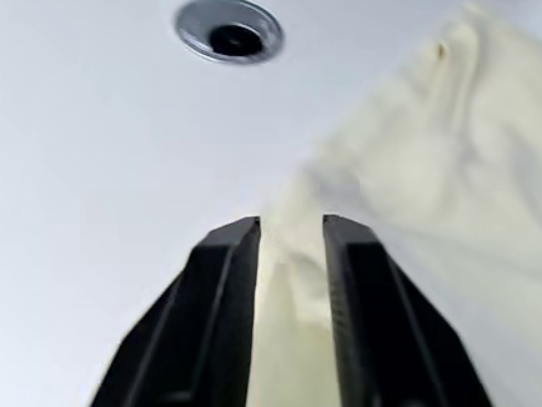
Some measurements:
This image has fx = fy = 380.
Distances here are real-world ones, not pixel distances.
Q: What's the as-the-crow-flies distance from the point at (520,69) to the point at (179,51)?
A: Approx. 8.1in
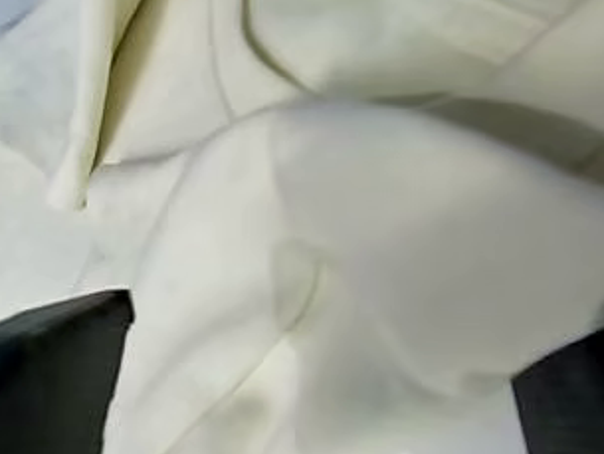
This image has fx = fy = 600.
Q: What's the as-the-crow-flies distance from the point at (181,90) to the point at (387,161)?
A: Approx. 3.6in
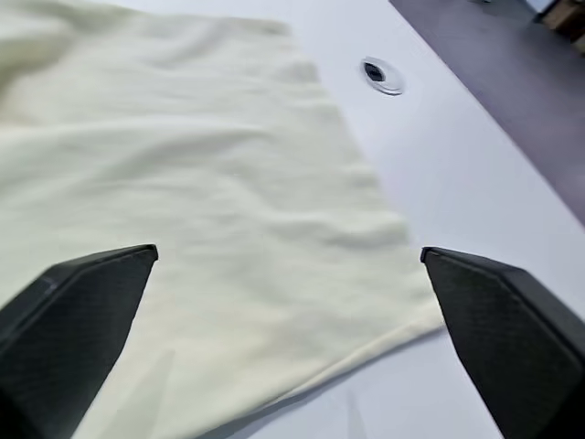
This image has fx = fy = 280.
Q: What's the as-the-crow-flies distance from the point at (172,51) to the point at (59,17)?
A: Approx. 3.1in
